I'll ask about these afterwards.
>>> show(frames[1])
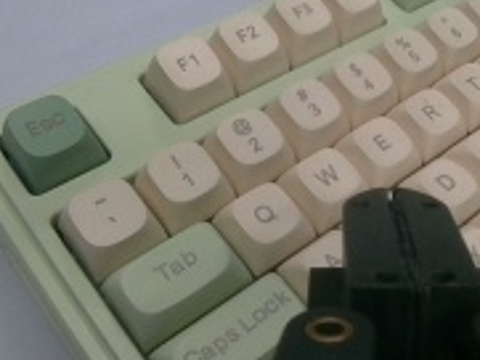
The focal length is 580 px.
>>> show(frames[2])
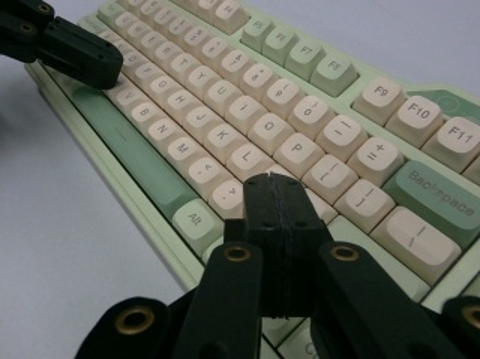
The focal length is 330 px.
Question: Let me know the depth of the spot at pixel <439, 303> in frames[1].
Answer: 71mm

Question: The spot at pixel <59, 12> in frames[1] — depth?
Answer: 225mm

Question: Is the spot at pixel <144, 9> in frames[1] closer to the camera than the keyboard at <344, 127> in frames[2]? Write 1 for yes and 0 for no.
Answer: 0

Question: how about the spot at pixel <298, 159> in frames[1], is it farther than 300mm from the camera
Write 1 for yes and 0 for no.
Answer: 0

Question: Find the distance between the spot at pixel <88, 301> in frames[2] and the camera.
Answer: 161mm

